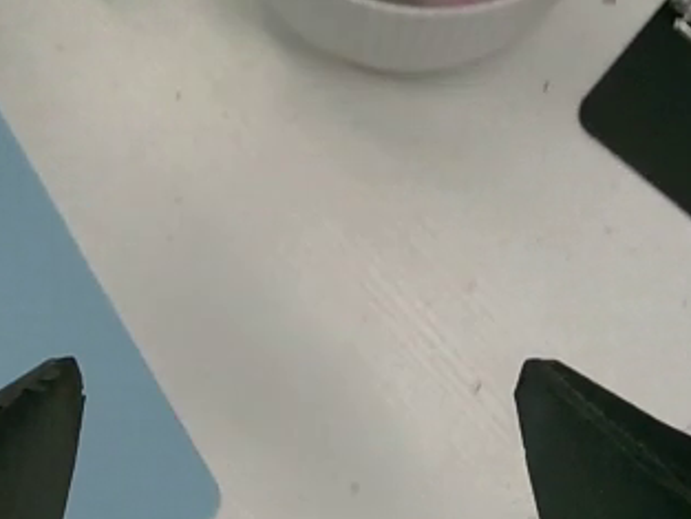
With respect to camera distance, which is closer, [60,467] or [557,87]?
[60,467]

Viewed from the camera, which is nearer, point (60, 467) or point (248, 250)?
point (60, 467)

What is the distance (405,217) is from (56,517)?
246 millimetres

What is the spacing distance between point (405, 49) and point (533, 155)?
8.4 cm

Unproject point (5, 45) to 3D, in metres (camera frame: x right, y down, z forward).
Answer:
(-0.145, -0.091, 0.361)

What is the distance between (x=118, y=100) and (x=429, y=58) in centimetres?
13.3

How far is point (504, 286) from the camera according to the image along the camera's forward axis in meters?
0.362

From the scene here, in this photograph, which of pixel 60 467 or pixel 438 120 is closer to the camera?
pixel 60 467

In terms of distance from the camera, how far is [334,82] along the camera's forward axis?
0.365m

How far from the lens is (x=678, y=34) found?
0.371 meters

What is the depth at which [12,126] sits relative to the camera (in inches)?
14.13

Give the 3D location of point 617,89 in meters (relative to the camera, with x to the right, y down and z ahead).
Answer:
(0.114, -0.072, 0.369)

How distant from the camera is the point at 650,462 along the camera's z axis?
97 mm

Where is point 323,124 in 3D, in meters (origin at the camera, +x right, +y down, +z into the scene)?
(-0.010, -0.057, 0.364)

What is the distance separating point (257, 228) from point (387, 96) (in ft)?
0.256

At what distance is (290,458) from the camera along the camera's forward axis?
0.354m

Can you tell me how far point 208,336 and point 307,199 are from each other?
70mm

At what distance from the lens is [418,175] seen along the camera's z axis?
1.194 feet

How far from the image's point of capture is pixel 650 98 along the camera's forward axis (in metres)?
0.369

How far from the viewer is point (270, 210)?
361mm

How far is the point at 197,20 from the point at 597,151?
0.177 meters
